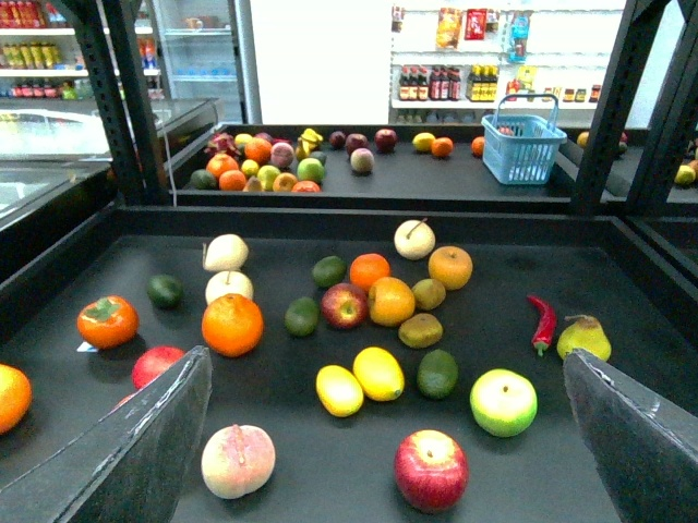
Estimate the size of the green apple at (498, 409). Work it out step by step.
True size ≈ 8.9 cm
Opposite edges: (484, 430), (522, 375)
Apparent size = sqrt((522 - 484)^2 + (430 - 375)^2) = 67 px
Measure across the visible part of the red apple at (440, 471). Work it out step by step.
True size ≈ 8.0 cm
Opposite edges: (395, 471), (468, 471)
Apparent size = 468 - 395 = 73 px
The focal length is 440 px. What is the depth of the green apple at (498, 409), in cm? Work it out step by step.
Depth = focal length * true size / apparent size = 440 * 8.9 / 67 = 58.4 cm
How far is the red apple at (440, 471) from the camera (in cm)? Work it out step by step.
Depth = focal length * true size / apparent size = 440 * 8.0 / 73 = 48.2 cm
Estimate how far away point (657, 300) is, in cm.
82.1
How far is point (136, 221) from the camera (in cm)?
106.7
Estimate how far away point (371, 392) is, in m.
0.61
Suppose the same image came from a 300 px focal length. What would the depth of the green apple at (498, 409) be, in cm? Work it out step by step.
Depth = focal length * true size / apparent size = 300 * 8.9 / 67 = 39.9 cm
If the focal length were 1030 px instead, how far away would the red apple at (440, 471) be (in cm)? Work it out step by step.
Depth = focal length * true size / apparent size = 1030 * 8.0 / 73 = 112.9 cm
